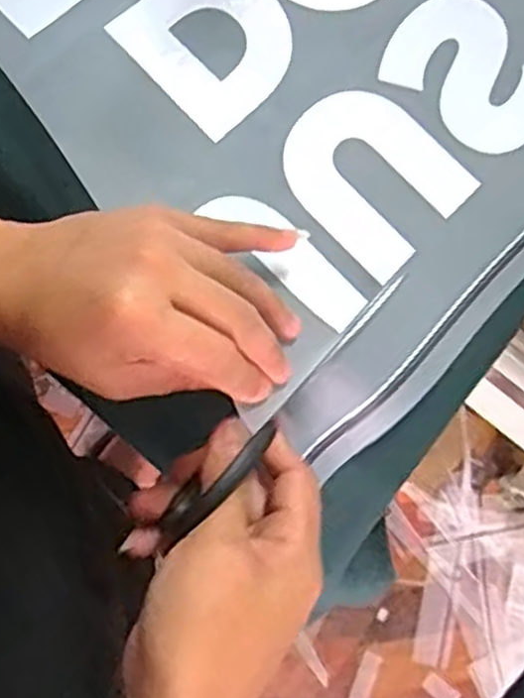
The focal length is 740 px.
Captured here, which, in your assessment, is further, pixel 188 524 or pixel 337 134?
pixel 337 134

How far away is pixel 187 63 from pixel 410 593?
109.0cm

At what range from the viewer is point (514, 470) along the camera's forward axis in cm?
130.3

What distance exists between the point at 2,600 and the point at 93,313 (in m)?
0.131

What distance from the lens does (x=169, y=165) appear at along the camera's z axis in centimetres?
40.0

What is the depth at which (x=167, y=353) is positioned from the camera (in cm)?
30.8

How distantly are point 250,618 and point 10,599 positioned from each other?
0.339 feet

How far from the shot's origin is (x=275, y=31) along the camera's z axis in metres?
0.407

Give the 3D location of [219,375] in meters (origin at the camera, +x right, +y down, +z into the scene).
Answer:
(-0.019, 0.008, 0.321)

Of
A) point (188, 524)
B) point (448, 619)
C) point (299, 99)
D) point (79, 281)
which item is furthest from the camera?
point (448, 619)

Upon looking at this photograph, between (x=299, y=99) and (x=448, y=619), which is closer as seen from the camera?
(x=299, y=99)

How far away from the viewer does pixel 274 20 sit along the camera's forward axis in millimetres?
406

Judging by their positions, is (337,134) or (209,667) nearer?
(209,667)

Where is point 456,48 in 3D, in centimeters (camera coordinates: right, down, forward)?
(11.5, -17.8, 42.1)

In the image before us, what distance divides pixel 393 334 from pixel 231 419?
109 mm

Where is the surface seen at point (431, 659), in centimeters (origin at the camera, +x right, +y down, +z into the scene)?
(24.5, 44.4, 133.3)

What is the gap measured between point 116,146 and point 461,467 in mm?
1034

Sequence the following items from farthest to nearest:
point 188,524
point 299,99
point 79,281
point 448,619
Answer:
point 448,619, point 299,99, point 188,524, point 79,281

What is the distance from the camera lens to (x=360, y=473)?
1.401 feet

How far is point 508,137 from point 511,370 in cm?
16.5

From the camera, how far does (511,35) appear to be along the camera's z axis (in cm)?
42.5

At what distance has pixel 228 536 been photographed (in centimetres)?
32.7

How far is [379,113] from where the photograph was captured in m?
0.417
